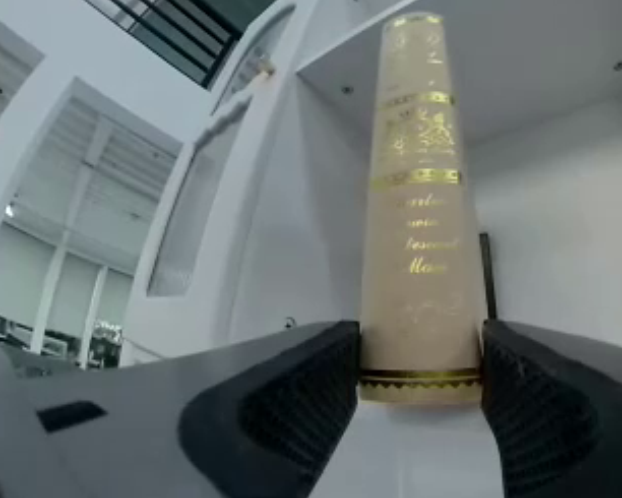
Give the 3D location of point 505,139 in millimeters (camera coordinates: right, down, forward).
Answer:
(263, -147, 346)

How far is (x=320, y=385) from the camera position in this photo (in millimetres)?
91

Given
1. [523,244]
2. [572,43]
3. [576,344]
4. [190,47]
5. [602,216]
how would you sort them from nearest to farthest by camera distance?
[576,344] → [572,43] → [602,216] → [523,244] → [190,47]

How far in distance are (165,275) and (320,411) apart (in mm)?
361

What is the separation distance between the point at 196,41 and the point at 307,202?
2769mm

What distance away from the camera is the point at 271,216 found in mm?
294

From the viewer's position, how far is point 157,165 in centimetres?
256.9

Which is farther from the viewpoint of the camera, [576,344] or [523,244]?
[523,244]

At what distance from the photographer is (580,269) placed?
0.247 meters

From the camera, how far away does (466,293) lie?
0.100 meters

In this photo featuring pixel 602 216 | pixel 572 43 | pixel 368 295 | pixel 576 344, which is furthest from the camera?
pixel 602 216

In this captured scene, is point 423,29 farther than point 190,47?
No

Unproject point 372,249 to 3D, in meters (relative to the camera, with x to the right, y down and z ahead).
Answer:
(0.023, 0.000, 0.117)

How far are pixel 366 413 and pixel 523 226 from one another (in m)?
0.279

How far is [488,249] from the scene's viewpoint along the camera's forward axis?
12.83 inches

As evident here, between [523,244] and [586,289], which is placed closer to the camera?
[586,289]

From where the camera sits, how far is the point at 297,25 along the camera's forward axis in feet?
1.228

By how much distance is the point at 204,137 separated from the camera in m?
0.481

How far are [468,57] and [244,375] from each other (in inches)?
13.53

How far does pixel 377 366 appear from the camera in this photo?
113 millimetres

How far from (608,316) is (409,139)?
294mm

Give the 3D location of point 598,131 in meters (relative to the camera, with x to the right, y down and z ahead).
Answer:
(0.342, -0.131, 0.243)

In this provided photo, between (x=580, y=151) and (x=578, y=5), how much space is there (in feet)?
0.594
